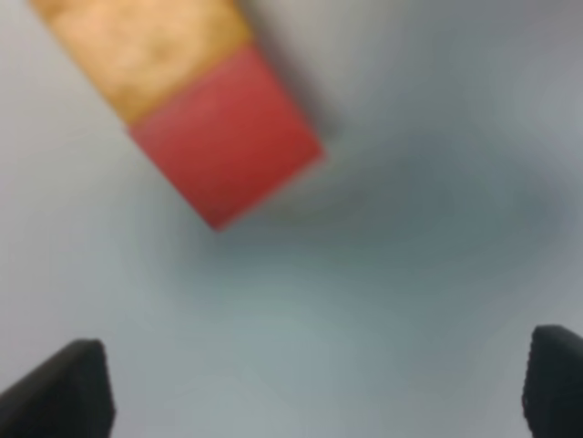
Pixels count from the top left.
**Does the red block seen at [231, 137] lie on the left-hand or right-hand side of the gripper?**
left

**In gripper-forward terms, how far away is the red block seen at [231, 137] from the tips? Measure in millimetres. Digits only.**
57

